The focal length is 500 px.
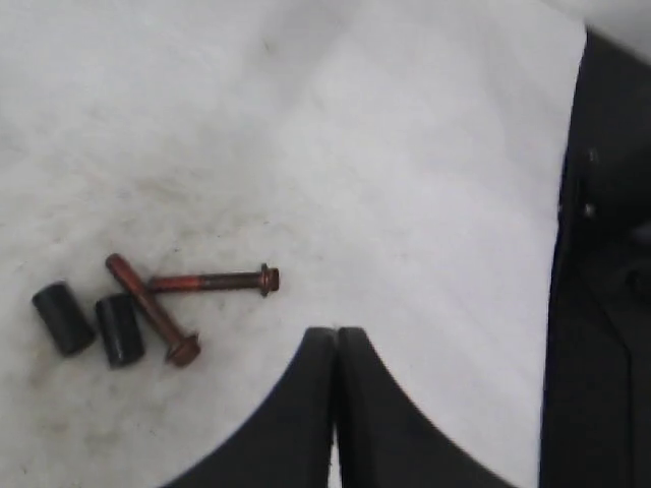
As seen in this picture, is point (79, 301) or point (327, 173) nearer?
point (79, 301)

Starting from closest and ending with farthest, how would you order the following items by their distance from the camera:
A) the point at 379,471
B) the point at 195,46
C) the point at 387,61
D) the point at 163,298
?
1. the point at 379,471
2. the point at 163,298
3. the point at 195,46
4. the point at 387,61

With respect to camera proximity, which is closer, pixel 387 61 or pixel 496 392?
pixel 496 392

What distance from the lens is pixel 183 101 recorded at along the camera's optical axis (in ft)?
1.171

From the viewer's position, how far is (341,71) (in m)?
0.428

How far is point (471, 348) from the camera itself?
340mm

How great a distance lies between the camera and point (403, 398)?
0.085m

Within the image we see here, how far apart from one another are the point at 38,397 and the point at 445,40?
1.478ft

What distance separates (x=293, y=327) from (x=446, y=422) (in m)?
0.110

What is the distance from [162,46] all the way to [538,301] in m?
0.340

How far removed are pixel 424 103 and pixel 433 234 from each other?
0.440ft

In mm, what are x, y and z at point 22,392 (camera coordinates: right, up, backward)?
(-146, -82, -243)

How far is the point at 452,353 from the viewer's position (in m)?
0.334

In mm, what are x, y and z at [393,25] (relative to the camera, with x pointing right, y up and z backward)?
(64, 188, -484)

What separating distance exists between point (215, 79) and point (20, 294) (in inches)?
7.80

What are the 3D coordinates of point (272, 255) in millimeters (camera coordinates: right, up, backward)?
(-35, -22, -322)

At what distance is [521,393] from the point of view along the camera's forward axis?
337 millimetres

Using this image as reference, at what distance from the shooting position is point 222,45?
0.396 meters

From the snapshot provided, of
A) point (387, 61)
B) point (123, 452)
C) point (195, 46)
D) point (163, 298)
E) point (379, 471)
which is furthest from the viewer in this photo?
point (387, 61)

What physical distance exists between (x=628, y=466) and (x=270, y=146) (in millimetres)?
329

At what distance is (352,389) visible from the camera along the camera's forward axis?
0.287ft

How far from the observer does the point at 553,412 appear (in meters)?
0.340

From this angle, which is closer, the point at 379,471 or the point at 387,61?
the point at 379,471
